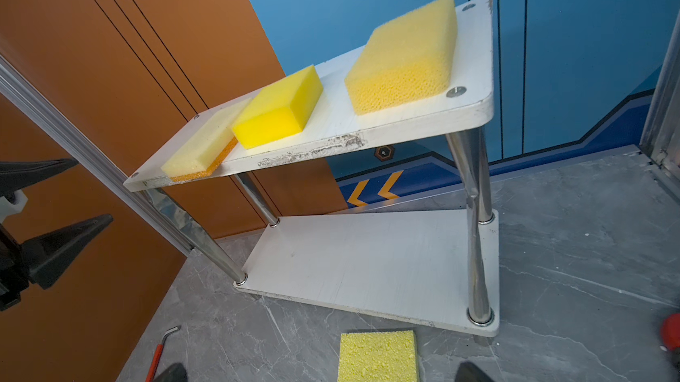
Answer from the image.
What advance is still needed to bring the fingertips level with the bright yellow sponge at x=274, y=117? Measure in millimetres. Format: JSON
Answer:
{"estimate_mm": 198}
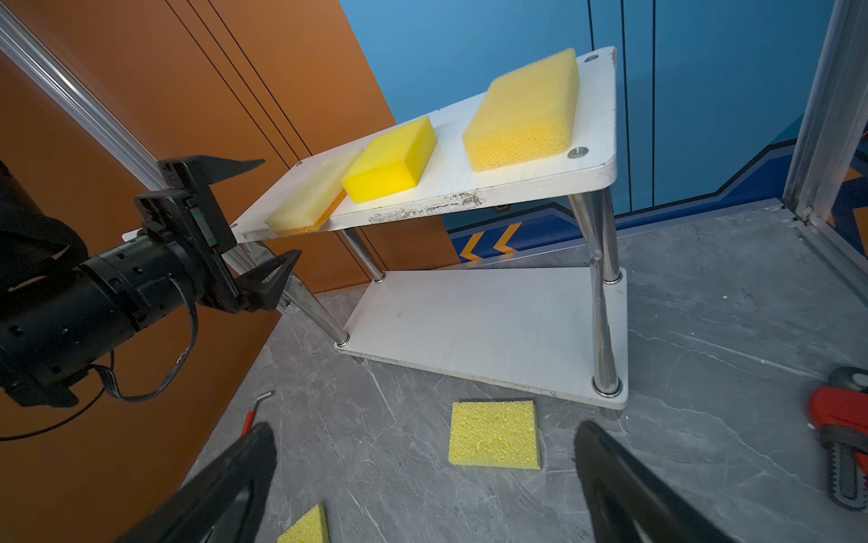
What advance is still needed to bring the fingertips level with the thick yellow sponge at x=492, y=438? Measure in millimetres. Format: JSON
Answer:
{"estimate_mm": 218}
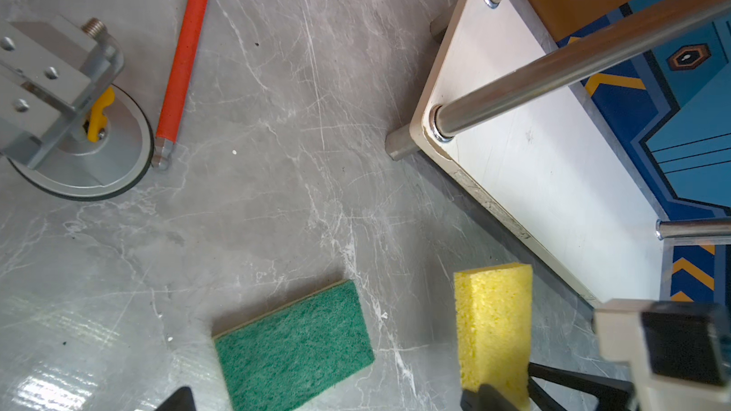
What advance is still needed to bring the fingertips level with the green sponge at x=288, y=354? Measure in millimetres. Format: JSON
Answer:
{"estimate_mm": 96}
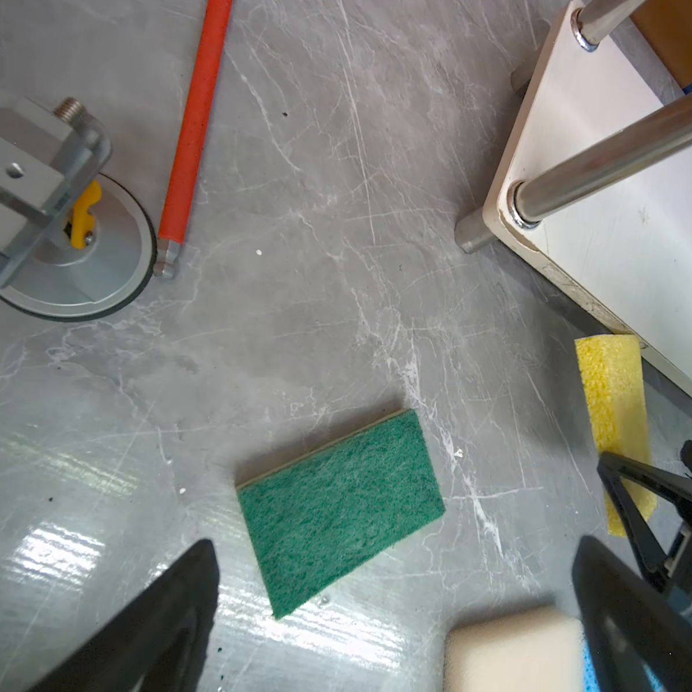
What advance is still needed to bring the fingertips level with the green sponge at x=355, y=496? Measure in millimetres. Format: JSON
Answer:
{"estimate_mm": 102}
